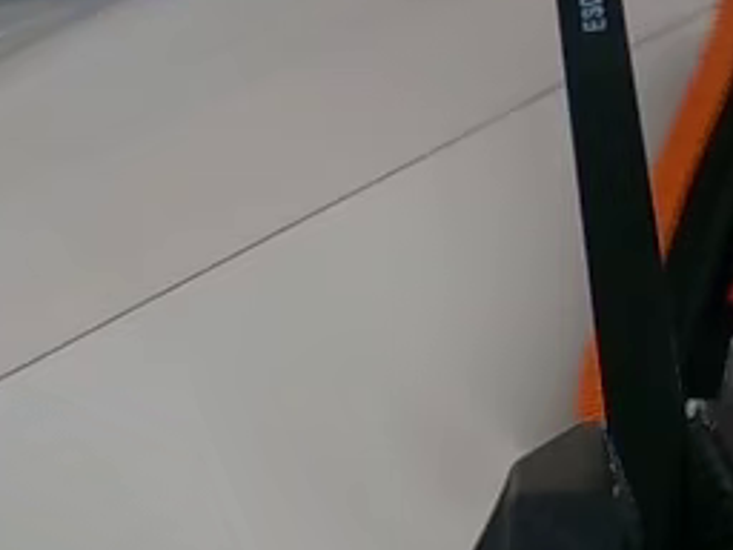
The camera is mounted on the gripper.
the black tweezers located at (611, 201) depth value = 10.5 cm
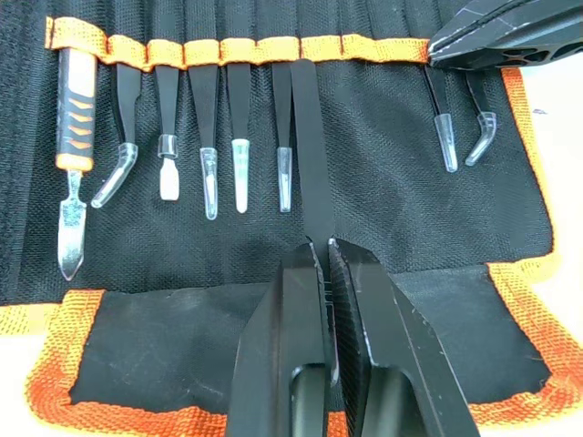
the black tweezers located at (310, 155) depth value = 13.1 cm
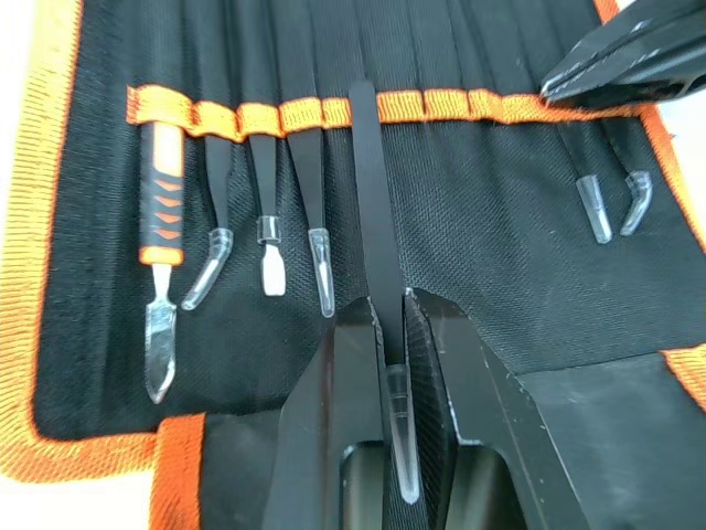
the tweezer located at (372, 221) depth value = 11.3 cm
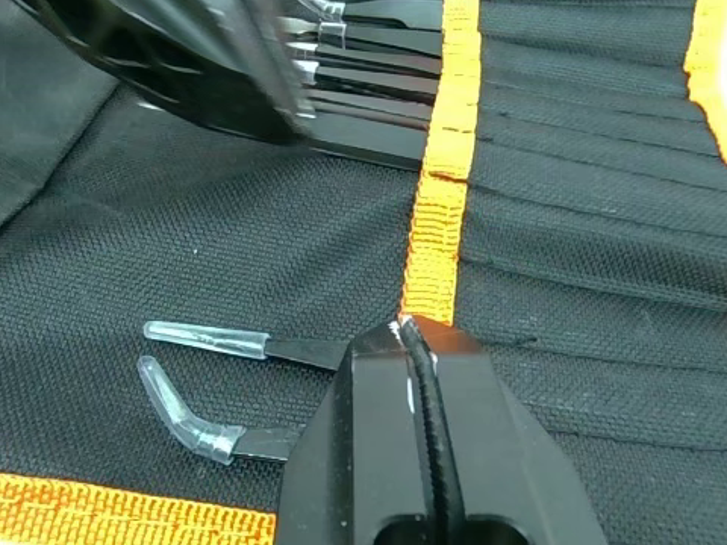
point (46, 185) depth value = 13.5 cm
